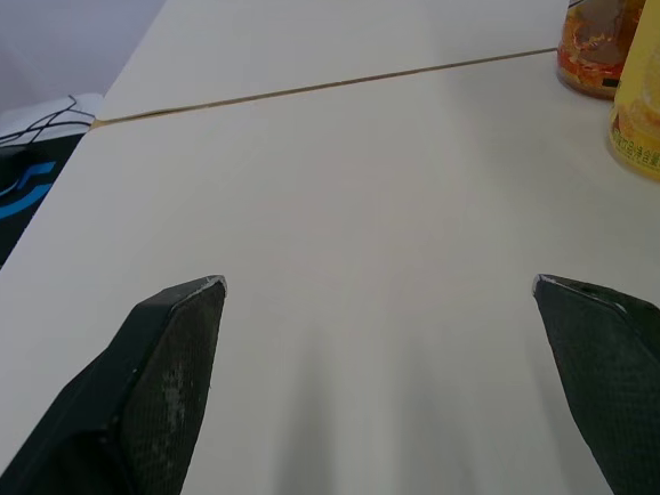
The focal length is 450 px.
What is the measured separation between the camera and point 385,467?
13.1 centimetres

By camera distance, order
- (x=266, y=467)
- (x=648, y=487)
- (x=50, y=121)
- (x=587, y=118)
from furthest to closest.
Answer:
(x=50, y=121) > (x=587, y=118) > (x=266, y=467) > (x=648, y=487)

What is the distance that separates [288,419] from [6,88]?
939 millimetres

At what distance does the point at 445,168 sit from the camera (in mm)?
214

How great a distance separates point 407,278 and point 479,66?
6.53 inches

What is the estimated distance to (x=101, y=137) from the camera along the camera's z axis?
0.986 ft

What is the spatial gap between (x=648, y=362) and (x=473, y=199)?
0.14 meters

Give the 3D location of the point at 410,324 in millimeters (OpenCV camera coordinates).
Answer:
(29, 27, 159)

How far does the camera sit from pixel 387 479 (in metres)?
0.13

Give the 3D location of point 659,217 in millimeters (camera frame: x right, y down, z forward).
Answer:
(132, -12, 174)

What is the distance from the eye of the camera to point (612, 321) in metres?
0.07

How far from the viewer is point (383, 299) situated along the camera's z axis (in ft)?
0.55

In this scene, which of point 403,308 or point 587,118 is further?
point 587,118

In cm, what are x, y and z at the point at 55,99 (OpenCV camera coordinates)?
(-50.1, -27.0, 82.5)

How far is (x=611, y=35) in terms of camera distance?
0.20 meters

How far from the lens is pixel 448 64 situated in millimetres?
276

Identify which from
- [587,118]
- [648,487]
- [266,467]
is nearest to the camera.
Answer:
[648,487]

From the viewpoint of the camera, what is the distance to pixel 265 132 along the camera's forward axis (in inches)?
10.39

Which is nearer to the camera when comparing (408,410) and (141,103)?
(408,410)

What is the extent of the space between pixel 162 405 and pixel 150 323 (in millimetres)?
13

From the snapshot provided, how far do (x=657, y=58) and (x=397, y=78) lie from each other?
0.14m

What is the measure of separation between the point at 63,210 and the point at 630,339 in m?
0.27

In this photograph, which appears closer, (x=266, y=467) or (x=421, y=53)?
(x=266, y=467)
